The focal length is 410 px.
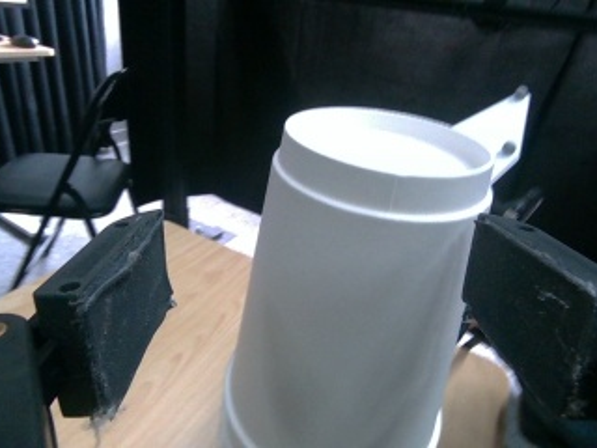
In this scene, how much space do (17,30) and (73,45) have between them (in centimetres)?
26.8

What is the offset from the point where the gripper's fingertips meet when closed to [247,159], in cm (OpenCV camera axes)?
(-20.6, -25.8, 146.0)

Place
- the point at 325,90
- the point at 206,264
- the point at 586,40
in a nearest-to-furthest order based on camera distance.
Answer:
the point at 206,264
the point at 586,40
the point at 325,90

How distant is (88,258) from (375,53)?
4.155ft

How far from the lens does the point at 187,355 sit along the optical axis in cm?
46.8

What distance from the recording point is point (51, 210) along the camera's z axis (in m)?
1.032

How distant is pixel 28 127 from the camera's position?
1.992 meters

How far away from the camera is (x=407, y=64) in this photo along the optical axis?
1183 millimetres

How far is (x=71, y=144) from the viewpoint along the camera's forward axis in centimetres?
223.2

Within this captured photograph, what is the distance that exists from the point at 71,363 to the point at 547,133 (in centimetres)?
123.7

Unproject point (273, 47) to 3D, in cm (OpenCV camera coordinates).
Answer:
(-8.6, -58.8, 134.8)

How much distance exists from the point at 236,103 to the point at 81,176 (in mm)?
613

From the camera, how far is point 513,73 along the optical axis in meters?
1.065

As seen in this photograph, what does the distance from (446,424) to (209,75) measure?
142.1cm

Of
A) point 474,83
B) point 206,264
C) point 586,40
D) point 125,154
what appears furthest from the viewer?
point 125,154

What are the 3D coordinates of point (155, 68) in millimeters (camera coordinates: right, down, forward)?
(-493, -537, 1372)

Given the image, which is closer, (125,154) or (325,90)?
(325,90)

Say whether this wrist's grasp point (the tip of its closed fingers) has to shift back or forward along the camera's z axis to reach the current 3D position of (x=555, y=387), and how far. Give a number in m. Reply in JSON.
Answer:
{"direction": "back", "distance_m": 0.037}

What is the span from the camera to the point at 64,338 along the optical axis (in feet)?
0.218

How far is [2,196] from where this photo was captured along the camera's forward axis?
3.449 feet

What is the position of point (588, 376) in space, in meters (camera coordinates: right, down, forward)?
(0.050, 0.027, 0.072)

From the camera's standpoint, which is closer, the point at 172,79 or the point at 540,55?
the point at 540,55

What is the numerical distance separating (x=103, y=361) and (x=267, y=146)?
4.804ft

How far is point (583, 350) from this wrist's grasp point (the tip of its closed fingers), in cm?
6.3

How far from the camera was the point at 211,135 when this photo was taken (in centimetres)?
162.8

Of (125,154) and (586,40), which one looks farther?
(125,154)

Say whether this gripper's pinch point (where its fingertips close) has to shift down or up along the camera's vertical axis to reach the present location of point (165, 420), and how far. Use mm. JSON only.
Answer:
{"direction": "down", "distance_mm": 187}
